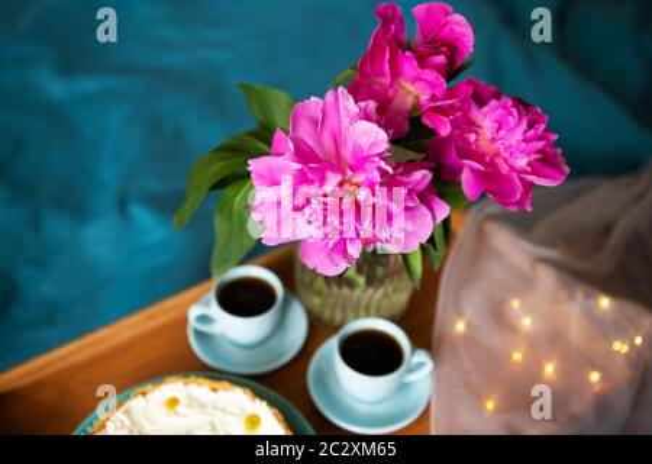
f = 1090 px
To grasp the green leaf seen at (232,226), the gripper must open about 4.4 centimetres.
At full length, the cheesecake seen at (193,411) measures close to 19.0 centimetres.
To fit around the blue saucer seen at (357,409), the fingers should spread 12.7 centimetres.
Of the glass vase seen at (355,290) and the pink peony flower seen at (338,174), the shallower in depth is the pink peony flower.
